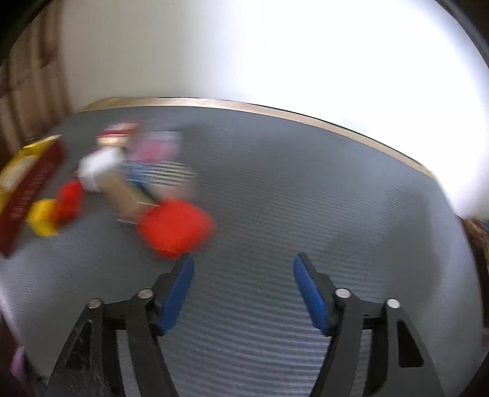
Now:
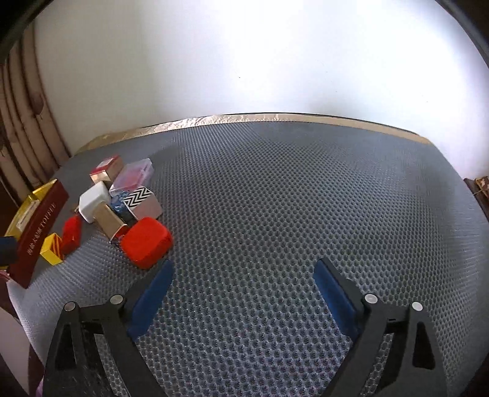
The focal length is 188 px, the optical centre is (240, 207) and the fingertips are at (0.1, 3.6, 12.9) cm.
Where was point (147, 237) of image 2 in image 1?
[178, 222]
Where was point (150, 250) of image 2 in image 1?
[181, 238]
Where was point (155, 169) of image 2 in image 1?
[176, 145]
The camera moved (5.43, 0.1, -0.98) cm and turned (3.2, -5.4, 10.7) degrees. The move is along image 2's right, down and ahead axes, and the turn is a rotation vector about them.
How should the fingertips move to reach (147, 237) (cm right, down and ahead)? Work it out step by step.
Same point in image 1: (178, 222)
Lens distortion: too large to triangulate
Estimated depth ≈ 15.8 cm
Right of the camera ≈ -8.7 cm
Down from the camera ≈ 2.8 cm
Offset = (right, down, depth) − fingertips = (-8.7, 2.8, 15.8) − (0.1, 3.6, 12.9) = (-8.8, -0.8, 2.9) cm
Between the fingers? no
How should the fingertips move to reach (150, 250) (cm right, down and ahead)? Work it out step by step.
Same point in image 1: (181, 238)
Lens distortion: too large to triangulate
Estimated depth ≈ 14.8 cm
Right of the camera ≈ -7.9 cm
Down from the camera ≈ 3.8 cm
Offset = (right, down, depth) − fingertips = (-7.9, 3.8, 14.8) − (0.1, 3.6, 12.9) = (-8.0, 0.2, 1.9) cm
Between the fingers? no
